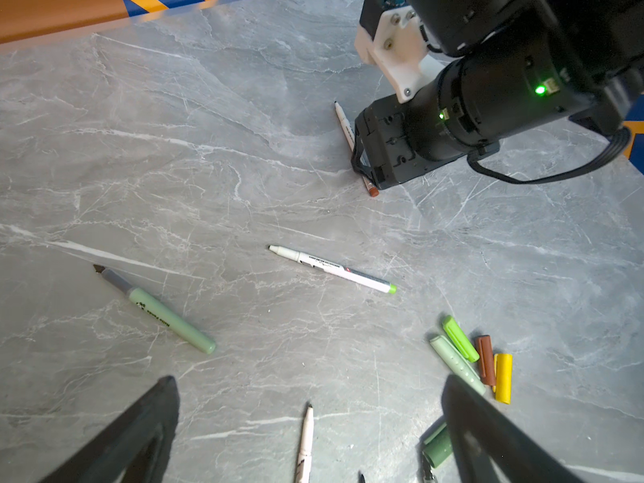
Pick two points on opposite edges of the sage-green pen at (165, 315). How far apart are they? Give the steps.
Actual size ≈ 12.3 cm
Opposite edges: (94, 264), (214, 350)
Size in the image = sqrt((214 - 94)^2 + (350 - 264)^2) = 148 px
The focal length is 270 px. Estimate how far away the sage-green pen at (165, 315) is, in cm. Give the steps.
Depth = focal length * actual size / size in the image = 270 * 12.3 / 148 = 22.4 cm
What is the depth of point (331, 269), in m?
0.260
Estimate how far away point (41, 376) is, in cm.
20.0
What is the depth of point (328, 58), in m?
0.379
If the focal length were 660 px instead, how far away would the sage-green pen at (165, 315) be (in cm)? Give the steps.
Depth = focal length * actual size / size in the image = 660 * 12.3 / 148 = 54.9 cm
